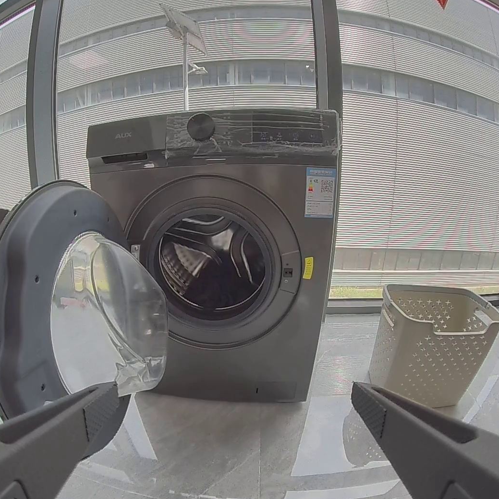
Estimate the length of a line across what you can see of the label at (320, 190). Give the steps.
True size ≈ 10.7 cm
Opposite edges: (319, 217), (321, 168)
Size in the image = √((321 - 319)² + (217 - 168)²) = 49 px
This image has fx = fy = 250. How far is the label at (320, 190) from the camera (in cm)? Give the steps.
Depth = focal length × true size / size in the image = 250 × 10.7 / 49 = 54.6 cm
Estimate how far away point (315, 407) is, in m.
0.710
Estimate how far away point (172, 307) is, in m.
0.661
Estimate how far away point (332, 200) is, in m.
0.522
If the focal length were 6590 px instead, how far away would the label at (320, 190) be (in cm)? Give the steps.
Depth = focal length × true size / size in the image = 6590 × 10.7 / 49 = 1439.0 cm
